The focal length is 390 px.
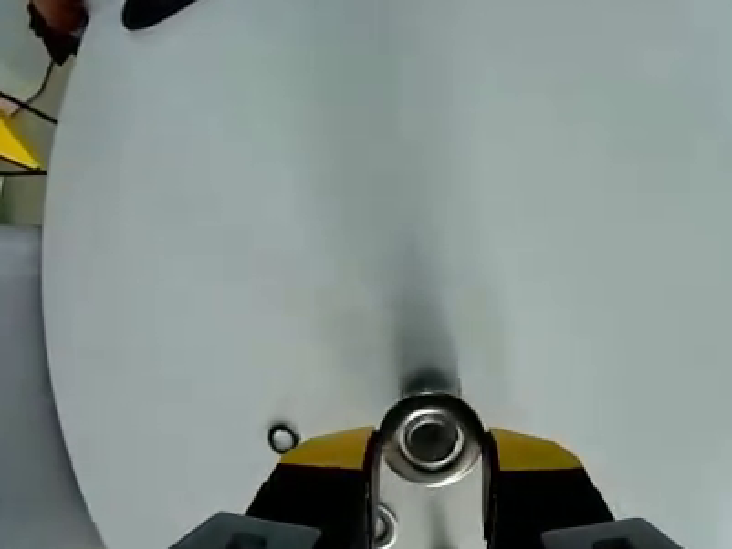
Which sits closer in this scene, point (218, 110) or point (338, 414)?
point (338, 414)

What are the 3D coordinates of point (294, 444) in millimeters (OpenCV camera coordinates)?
(-41, 93, 196)

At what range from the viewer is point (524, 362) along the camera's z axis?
0.597 ft

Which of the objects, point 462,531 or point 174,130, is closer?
point 462,531

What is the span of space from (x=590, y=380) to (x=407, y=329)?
4.02 inches

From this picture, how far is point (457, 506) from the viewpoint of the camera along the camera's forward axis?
0.587ft

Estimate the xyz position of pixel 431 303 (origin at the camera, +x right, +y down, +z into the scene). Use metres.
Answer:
(0.033, 0.015, 0.193)

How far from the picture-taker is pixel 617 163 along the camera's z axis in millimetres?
183

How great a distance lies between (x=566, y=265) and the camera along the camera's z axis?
183 mm

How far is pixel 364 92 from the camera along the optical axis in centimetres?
21.2

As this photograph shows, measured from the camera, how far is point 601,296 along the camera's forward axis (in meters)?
0.18

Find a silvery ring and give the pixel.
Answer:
[428,438]

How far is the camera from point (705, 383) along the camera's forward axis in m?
0.16

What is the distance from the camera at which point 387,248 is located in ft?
0.65

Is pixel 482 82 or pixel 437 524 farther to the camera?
pixel 482 82

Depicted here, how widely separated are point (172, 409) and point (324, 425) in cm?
10.1

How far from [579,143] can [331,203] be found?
0.478ft
